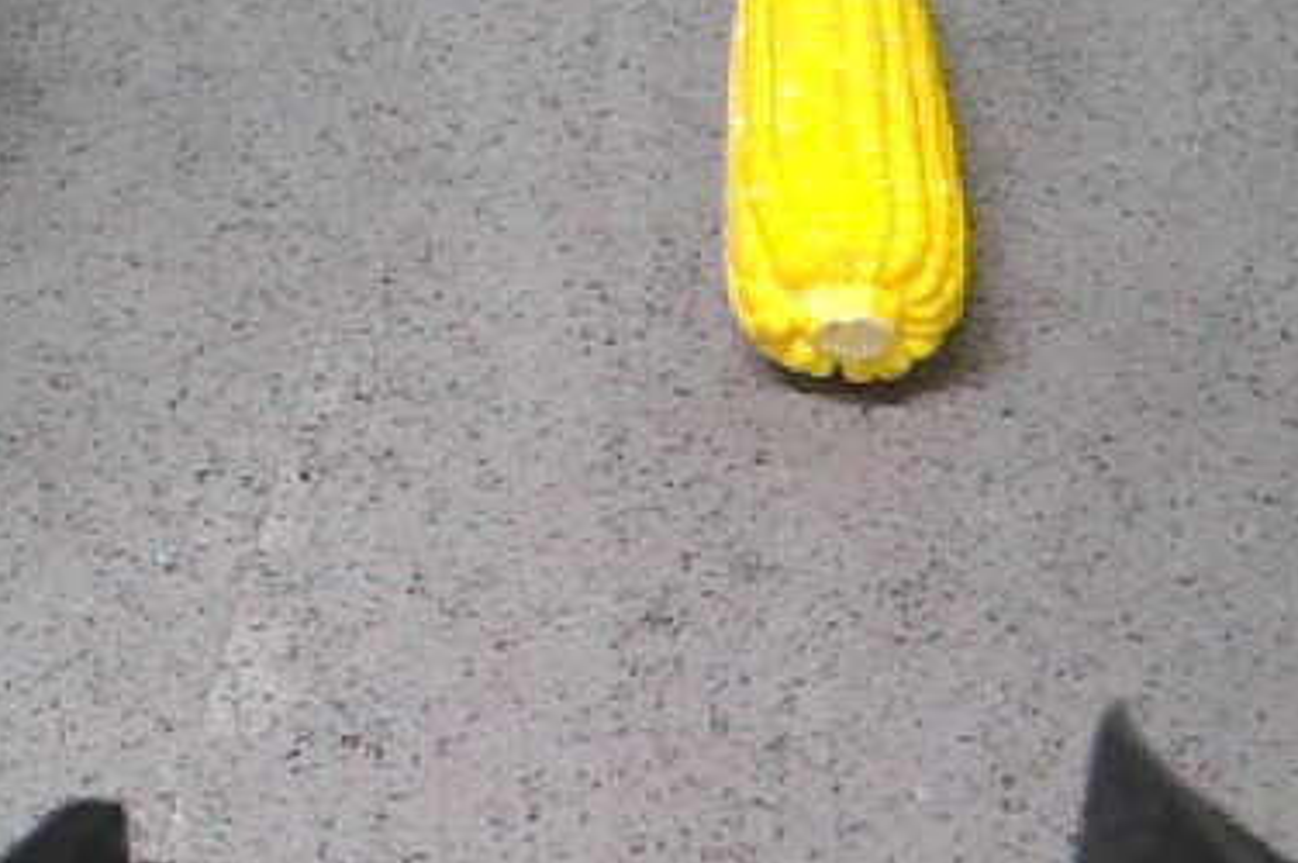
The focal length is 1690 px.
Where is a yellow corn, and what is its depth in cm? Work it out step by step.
Location: (847, 208)
Edges: (730, 113), (951, 113)
Span in pixels = 951 - 730 = 221 px
Actual span ≈ 4.9 cm
Depth = focal length · actual span / span in pixels = 1690 · 4.9 / 221 = 37.5 cm
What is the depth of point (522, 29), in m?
0.466
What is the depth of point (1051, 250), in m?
0.403
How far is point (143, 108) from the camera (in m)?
0.447
